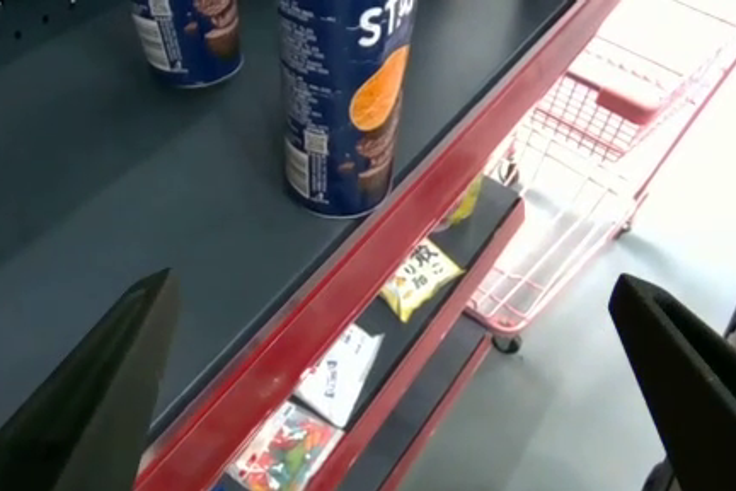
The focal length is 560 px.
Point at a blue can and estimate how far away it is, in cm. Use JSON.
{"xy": [345, 36], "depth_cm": 25.3}
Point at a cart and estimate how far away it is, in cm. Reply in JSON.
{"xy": [583, 154], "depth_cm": 90.1}
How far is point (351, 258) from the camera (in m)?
0.336
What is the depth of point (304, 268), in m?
0.317
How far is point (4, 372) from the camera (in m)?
0.280
